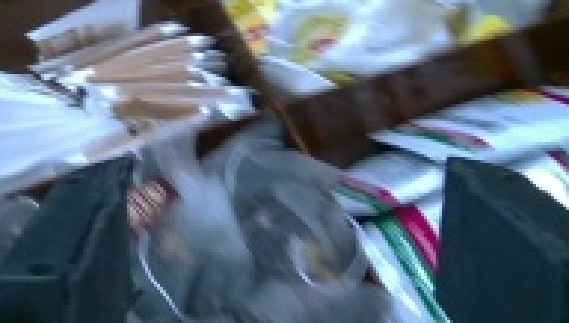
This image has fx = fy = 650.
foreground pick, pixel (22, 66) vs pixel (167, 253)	pixel (167, 253)
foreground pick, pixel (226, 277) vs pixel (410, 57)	pixel (226, 277)
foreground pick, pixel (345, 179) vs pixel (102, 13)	pixel (345, 179)
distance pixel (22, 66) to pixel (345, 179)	17 cm
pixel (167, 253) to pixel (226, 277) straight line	2 cm
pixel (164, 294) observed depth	18 cm
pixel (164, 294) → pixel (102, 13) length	17 cm
